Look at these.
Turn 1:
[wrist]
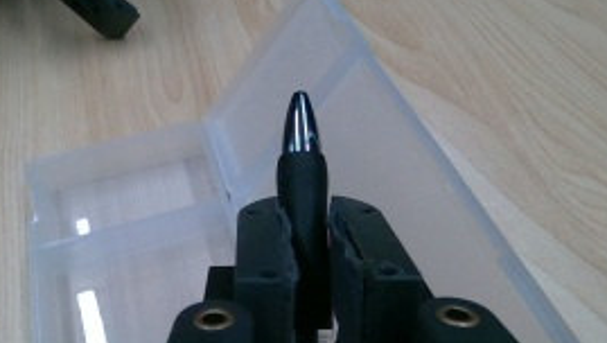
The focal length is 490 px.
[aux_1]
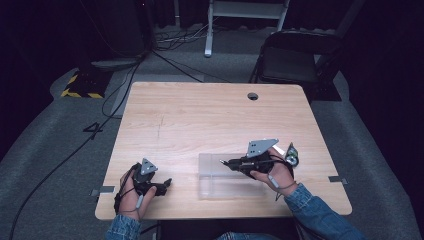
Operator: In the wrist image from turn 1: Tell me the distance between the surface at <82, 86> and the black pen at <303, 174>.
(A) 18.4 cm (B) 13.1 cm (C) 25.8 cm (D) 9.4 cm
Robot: (A) 18.4 cm
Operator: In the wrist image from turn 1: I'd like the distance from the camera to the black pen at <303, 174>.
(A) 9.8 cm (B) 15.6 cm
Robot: (A) 9.8 cm
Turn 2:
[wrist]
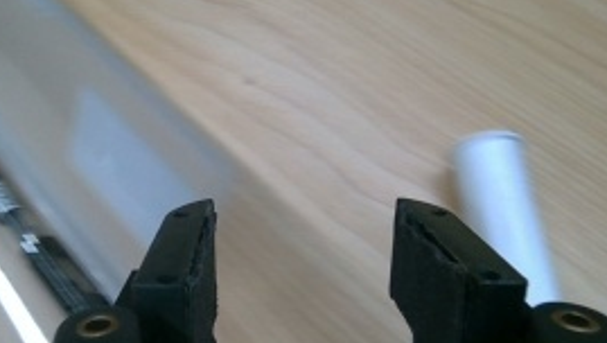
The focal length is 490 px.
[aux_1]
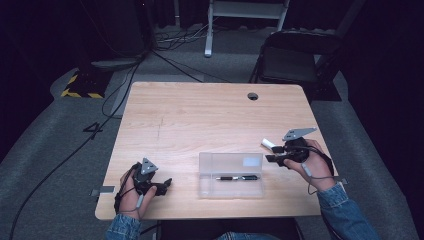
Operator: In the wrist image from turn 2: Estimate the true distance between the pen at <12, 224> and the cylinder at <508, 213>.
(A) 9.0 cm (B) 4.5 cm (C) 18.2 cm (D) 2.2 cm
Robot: (C) 18.2 cm
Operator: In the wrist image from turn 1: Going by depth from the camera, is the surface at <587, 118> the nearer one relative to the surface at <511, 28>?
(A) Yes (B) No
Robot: (A) Yes
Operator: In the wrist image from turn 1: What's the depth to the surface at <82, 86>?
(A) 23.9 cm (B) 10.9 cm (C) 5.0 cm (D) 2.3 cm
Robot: (A) 23.9 cm
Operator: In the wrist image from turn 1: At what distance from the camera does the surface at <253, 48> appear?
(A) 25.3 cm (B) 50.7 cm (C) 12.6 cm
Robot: (A) 25.3 cm
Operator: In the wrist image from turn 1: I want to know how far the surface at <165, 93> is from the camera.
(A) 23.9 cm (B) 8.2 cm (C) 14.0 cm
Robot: (A) 23.9 cm
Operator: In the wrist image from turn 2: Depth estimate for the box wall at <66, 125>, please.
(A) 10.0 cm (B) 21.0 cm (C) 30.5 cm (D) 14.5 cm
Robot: (B) 21.0 cm
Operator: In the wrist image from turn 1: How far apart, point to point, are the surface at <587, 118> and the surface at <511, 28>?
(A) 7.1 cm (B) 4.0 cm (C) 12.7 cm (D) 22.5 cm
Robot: (A) 7.1 cm
